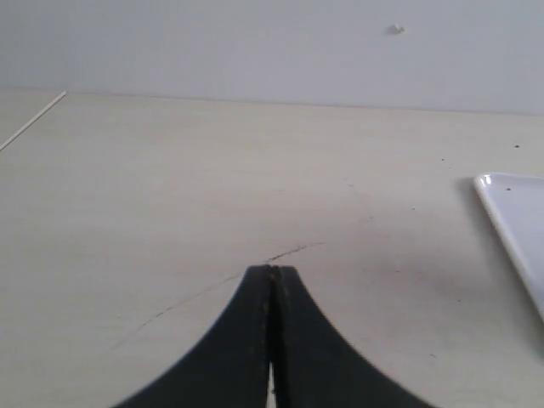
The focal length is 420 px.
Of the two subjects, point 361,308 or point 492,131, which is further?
point 492,131

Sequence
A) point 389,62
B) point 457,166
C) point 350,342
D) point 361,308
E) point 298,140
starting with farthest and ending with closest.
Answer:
point 389,62, point 298,140, point 457,166, point 361,308, point 350,342

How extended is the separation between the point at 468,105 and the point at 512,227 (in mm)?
305

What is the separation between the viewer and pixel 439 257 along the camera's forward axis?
39.7 centimetres

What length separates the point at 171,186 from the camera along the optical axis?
1.597ft

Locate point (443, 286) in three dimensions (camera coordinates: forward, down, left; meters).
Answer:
(0.369, 0.088, -0.151)

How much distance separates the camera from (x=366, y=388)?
0.063m

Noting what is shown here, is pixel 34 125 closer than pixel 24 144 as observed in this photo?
No

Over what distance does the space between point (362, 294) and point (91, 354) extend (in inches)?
8.51

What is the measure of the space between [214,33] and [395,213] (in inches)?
15.29

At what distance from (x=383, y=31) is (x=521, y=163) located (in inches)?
10.43

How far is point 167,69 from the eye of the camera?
2.216 ft

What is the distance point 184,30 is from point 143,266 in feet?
1.321

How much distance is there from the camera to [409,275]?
1.238 feet

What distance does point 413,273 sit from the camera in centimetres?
38.0

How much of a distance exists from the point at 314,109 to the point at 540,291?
0.418 metres

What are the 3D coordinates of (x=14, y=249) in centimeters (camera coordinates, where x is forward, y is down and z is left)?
(39.4, 6.0, 23.8)

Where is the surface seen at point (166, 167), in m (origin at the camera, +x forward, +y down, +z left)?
(0.520, -0.021, 0.130)

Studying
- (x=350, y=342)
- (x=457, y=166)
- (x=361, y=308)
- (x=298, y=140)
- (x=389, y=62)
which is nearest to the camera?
(x=350, y=342)

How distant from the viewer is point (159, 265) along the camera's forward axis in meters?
0.380

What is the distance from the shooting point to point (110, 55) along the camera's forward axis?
668 millimetres

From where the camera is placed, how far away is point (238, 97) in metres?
0.697

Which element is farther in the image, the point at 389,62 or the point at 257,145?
the point at 389,62
